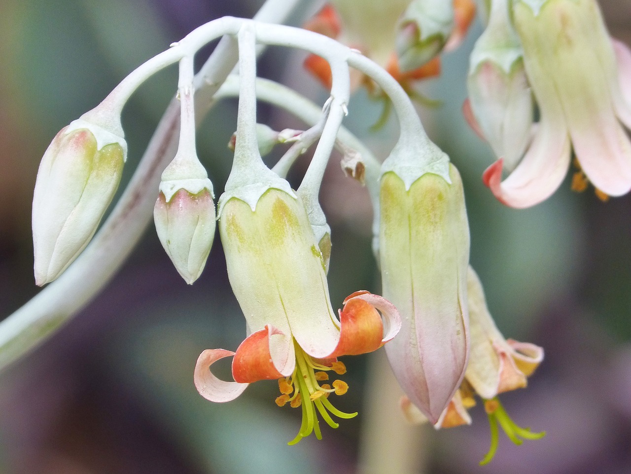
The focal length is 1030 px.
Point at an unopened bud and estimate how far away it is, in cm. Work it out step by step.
Position in the image: (72, 193)
Endpoints: (41, 284), (98, 126)
Apparent span = √((98 - 41)² + (284 - 126)²) = 168 px
True span ≈ 1.7 cm
Depth = focal length · true span / apparent span = 1030 · 1.7 / 168 = 10.4 cm
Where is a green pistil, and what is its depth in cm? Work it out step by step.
Position in the image: (309, 404)
Endpoints: (297, 343), (320, 438)
Apparent span = √((320 - 297)² + (438 - 343)²) = 98 px
True span ≈ 1.0 cm
Depth = focal length · true span / apparent span = 1030 · 1.0 / 98 = 10.5 cm
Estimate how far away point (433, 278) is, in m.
0.113
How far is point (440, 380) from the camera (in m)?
0.114
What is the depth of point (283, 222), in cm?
10.4
